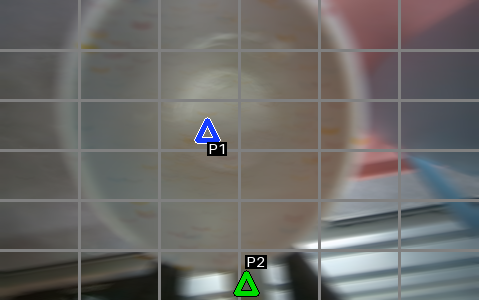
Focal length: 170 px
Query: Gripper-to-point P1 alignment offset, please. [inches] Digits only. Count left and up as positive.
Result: +0.8, +1.5
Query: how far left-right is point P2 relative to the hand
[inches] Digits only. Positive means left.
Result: -0.2
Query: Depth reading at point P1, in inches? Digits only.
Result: 5.2
